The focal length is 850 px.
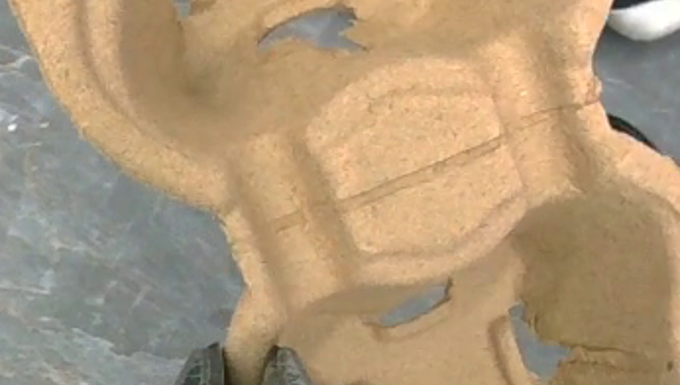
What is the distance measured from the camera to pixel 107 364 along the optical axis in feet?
1.296

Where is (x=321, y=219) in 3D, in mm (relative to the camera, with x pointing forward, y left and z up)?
(139, 3, -4)

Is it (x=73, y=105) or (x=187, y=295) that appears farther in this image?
(x=187, y=295)

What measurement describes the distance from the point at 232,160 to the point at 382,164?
2.4 centimetres

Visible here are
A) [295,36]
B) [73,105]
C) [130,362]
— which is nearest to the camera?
[73,105]

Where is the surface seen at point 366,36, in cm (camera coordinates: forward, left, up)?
(16.7, -0.5, 2.9)

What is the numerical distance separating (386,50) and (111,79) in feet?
0.161

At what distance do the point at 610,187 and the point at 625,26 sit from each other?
38.6cm

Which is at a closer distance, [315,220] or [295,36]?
[315,220]

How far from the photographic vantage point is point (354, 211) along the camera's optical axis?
0.139m

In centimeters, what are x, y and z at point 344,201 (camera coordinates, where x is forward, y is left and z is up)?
(13.9, 0.0, -0.2)

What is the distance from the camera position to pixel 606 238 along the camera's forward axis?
0.165m

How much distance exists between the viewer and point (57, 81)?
0.435 feet

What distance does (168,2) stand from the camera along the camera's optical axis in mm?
153

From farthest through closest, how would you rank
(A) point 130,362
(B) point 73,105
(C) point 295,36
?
(A) point 130,362
(C) point 295,36
(B) point 73,105

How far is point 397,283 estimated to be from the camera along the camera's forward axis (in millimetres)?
141

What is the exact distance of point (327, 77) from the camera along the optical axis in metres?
0.146

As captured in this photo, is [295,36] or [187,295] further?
[187,295]

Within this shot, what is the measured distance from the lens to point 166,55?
15.4 cm

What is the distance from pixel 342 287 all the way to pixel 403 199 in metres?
0.018

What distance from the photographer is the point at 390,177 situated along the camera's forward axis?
0.464 feet
